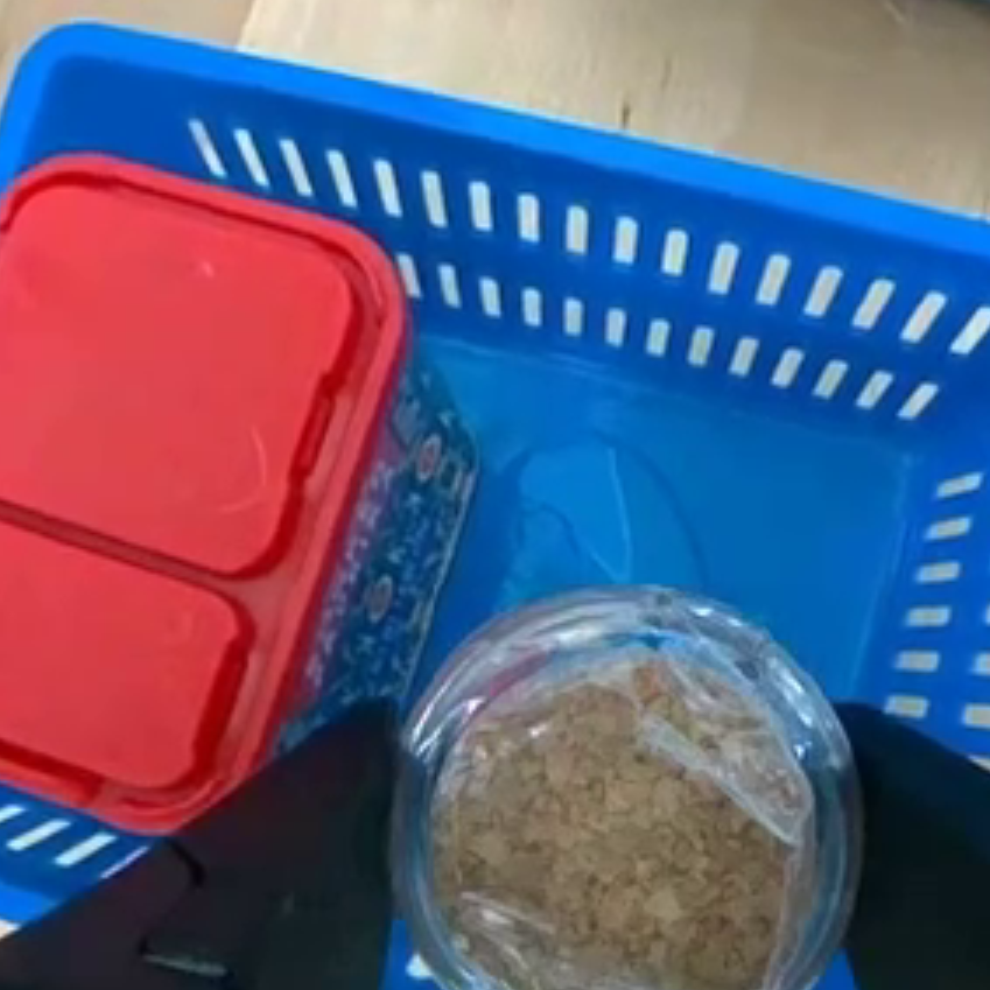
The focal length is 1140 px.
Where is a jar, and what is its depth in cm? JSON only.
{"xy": [624, 858], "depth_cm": 9.1}
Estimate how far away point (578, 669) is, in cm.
9.4
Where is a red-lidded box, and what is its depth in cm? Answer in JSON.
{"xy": [127, 589], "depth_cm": 11.1}
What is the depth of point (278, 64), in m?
0.145
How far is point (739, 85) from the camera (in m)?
0.201
